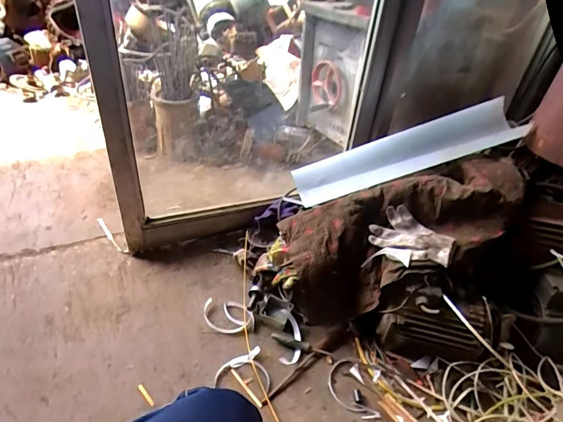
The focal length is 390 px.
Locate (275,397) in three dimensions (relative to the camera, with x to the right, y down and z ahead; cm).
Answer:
(-1.3, 42.5, 88.7)

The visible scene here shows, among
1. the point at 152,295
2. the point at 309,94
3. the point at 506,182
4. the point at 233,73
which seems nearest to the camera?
the point at 506,182

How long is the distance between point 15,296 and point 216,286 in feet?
1.73

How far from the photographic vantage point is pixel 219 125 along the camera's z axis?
105.5 centimetres

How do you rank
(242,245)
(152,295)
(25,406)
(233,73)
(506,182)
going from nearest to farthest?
(25,406) → (506,182) → (152,295) → (242,245) → (233,73)

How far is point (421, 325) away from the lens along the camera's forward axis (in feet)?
2.98

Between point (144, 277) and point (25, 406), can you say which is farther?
point (144, 277)

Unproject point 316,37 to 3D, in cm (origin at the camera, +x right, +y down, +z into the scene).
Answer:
(12.6, -63.5, 142.5)

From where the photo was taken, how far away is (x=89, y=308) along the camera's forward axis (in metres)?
1.05

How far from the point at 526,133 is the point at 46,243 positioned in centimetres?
148.8

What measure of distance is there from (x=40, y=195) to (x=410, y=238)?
124.6 centimetres

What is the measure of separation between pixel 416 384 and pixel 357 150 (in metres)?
0.62

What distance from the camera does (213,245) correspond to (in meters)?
1.27

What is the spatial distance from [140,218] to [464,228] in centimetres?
88.2

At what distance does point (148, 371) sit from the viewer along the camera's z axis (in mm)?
912

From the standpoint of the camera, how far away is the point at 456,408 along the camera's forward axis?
87.5cm

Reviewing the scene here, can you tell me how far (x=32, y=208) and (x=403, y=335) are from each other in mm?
1264

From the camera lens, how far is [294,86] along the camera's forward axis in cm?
178.9

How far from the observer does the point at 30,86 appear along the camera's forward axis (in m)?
2.20

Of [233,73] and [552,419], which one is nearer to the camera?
[552,419]

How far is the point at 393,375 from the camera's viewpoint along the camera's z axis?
3.048ft

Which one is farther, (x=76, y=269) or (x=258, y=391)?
(x=76, y=269)

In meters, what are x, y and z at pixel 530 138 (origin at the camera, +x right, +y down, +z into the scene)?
(0.664, -0.194, 1.039)
